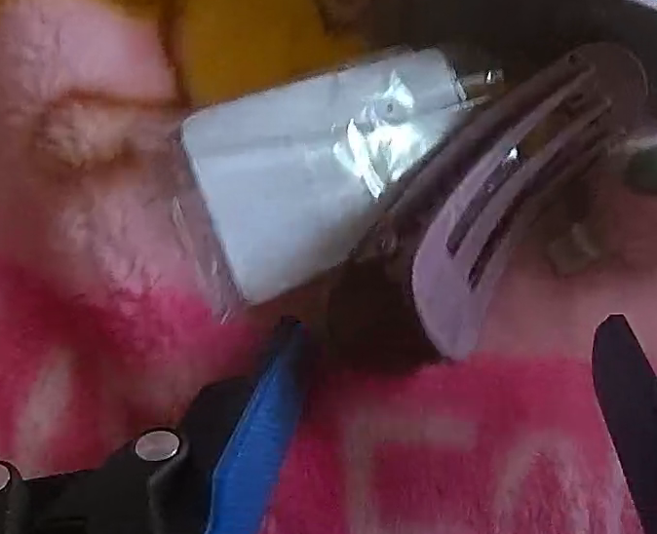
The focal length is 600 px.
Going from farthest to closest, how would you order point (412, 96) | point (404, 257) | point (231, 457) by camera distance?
point (412, 96) > point (404, 257) > point (231, 457)

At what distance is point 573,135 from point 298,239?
0.07 meters

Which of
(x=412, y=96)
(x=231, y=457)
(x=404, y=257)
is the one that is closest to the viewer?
(x=231, y=457)

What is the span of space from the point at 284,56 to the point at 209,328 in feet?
0.25

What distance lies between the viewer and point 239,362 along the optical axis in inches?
4.52

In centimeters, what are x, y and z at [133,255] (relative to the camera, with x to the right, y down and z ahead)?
(-3.8, -0.1, 11.1)

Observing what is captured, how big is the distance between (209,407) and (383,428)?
44 millimetres

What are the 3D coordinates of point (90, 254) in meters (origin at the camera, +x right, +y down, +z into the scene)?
(-0.046, -0.001, 0.109)

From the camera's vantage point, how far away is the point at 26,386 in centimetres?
11.1

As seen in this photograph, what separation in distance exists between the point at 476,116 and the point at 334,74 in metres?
0.04

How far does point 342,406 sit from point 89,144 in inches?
2.89

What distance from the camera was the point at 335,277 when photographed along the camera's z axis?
12.7 cm

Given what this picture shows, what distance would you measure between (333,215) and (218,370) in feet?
0.13

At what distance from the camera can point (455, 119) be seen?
0.14m

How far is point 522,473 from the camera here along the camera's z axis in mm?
124

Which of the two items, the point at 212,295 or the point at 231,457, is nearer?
the point at 231,457

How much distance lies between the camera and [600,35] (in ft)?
0.48

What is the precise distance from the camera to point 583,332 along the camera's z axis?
141 millimetres

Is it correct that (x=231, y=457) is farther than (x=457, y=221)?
No

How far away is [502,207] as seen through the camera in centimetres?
13.1

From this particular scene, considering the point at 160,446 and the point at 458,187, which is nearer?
the point at 160,446

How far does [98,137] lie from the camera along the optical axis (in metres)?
0.12

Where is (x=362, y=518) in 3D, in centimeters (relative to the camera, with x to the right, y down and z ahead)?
(0.5, 5.1, 11.4)
